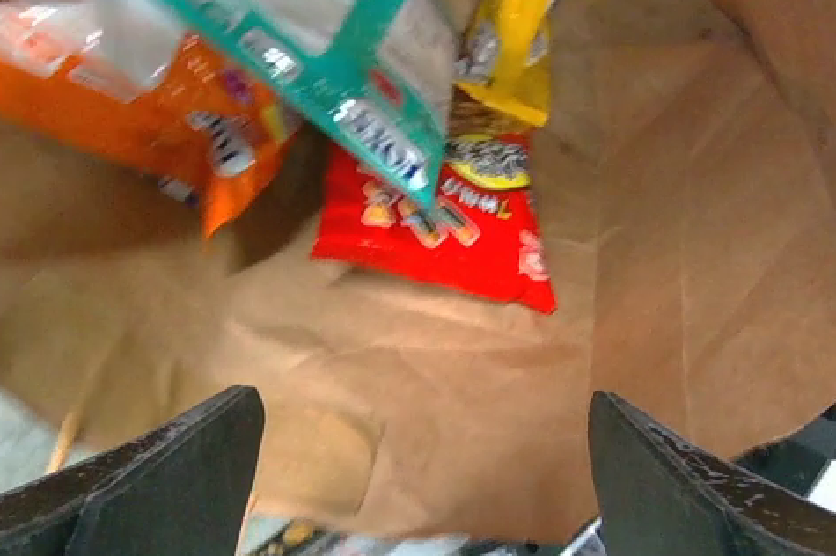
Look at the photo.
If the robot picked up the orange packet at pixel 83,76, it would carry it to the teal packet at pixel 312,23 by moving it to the right in the frame.
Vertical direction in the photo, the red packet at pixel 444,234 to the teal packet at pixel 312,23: up.
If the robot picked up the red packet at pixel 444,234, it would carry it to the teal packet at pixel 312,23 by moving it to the left in the frame.
